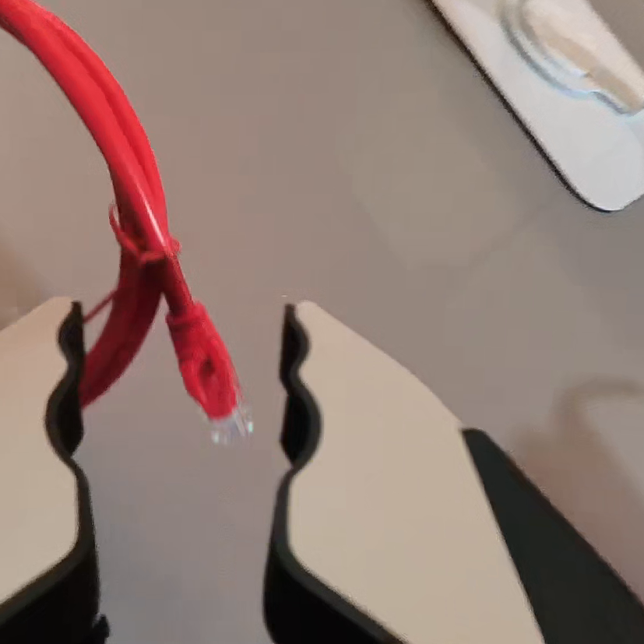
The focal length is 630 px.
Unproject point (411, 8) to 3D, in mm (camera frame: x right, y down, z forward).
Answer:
(45, -182, 393)

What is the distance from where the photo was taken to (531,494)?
9.0cm

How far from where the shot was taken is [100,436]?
0.611ft

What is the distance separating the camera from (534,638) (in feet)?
0.233

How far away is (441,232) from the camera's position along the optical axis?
1.058 ft

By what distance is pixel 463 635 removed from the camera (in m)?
0.070

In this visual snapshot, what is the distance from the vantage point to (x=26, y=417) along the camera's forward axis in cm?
8.6

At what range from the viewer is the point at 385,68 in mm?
354

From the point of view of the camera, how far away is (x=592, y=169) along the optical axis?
418 millimetres

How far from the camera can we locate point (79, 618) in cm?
6.8
